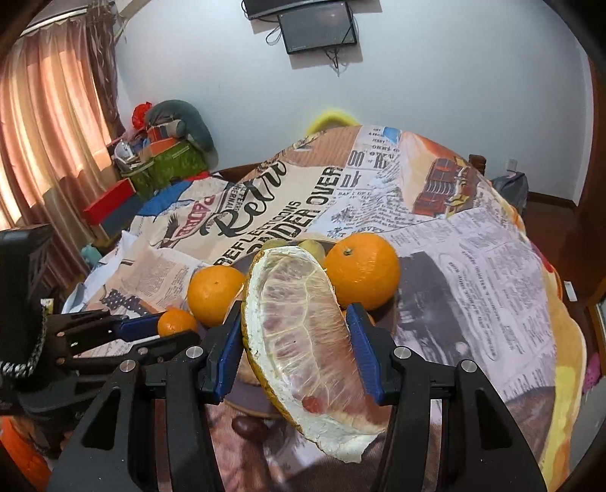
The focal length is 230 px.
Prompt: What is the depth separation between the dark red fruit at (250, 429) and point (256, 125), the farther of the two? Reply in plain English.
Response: The difference in camera distance, point (256, 125) minus the dark red fruit at (250, 429), is 125.7 centimeters.

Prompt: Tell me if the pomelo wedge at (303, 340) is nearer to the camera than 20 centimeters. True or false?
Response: True.

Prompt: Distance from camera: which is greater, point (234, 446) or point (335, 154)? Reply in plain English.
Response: Ranking point (234, 446) and point (335, 154) by depth, the farther comes out as point (335, 154).

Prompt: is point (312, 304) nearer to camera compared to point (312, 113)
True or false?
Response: True.

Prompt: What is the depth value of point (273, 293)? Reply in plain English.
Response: The photo places point (273, 293) at a depth of 11.3 centimeters.

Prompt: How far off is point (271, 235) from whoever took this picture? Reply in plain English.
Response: Along the camera's viewing axis, point (271, 235) is 32.7 centimeters out.

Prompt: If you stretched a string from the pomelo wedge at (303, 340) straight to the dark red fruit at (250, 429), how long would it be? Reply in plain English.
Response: From the pomelo wedge at (303, 340) to the dark red fruit at (250, 429) it is 9.6 centimeters.

